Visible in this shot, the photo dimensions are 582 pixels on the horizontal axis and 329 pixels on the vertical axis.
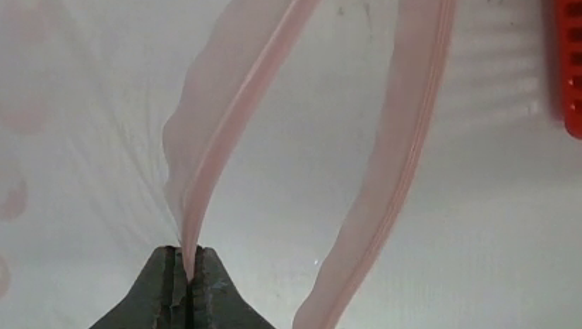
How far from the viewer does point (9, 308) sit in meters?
0.31

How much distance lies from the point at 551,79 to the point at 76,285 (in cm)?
32.1

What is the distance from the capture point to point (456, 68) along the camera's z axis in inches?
15.53

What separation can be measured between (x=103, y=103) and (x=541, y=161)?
11.08 inches

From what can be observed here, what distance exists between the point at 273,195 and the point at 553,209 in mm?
193

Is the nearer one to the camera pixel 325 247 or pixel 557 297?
pixel 325 247

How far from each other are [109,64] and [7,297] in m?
0.14

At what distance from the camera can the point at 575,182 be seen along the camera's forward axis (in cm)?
43.1

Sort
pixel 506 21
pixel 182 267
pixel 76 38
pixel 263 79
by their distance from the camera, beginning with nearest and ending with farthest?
pixel 182 267
pixel 76 38
pixel 263 79
pixel 506 21

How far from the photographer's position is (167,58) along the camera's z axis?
33.3 cm

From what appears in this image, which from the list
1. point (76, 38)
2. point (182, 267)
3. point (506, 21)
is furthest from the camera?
point (506, 21)

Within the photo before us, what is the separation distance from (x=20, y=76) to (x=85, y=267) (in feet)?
0.36

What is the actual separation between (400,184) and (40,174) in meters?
0.21

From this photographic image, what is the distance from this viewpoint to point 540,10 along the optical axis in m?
0.41

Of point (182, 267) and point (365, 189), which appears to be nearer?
point (182, 267)

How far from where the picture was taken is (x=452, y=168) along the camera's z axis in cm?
39.9

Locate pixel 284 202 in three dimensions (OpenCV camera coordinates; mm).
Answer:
(-6, 23, 365)

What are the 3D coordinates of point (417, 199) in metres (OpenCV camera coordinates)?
(0.075, 0.022, 0.393)

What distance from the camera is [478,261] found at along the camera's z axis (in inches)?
16.22

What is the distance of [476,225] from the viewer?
16.11 inches

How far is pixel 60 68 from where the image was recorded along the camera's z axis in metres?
0.31

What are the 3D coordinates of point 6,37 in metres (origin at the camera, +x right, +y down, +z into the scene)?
(-0.149, -0.067, 0.300)
